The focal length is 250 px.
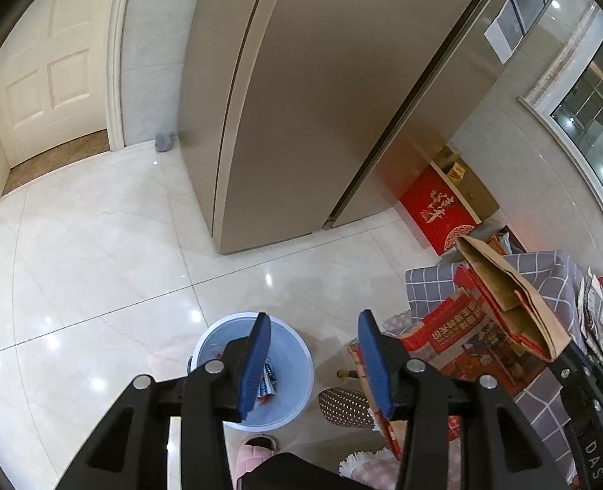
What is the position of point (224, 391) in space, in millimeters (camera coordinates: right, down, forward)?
(-25, 46, 67)

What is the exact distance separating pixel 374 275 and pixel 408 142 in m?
0.542

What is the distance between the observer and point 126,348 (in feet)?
1.822

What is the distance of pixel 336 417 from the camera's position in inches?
15.83

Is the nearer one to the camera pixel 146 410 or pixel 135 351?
pixel 146 410

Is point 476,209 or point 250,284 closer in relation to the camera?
point 250,284

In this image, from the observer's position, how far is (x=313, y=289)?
871mm

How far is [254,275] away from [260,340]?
746 mm

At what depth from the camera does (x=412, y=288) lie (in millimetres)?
477

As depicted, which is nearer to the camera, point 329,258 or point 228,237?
point 228,237

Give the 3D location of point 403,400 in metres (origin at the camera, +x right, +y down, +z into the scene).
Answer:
(0.030, 0.047, 0.060)

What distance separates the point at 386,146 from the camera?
0.699 metres

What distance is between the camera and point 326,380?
2.304ft

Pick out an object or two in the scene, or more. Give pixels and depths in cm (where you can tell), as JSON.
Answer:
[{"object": "tall fridge", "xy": [311, 105], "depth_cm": 45.2}, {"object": "red box", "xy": [437, 215], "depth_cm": 116.8}, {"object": "pink slipper", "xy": [258, 460]}, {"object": "light blue bin", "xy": [289, 370], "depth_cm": 55.9}]

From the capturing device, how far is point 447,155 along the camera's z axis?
1.050 metres

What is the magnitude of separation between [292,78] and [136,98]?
90.1 centimetres

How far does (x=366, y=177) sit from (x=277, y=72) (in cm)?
52.4

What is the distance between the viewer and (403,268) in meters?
1.076
